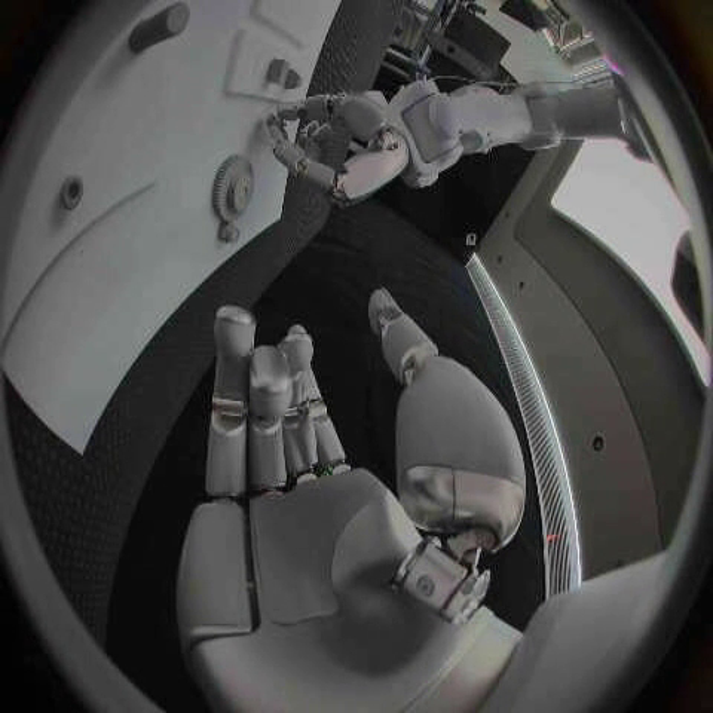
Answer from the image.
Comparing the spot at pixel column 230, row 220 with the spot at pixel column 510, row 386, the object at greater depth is the spot at pixel column 510, row 386.
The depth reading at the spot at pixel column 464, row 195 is 2.0 m.
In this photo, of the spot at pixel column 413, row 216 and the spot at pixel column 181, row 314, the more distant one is the spot at pixel column 413, row 216.
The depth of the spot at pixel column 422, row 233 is 2.3 m.
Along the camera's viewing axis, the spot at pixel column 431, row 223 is 2.3 m out.
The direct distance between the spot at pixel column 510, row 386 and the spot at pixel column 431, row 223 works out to 1.9 m.
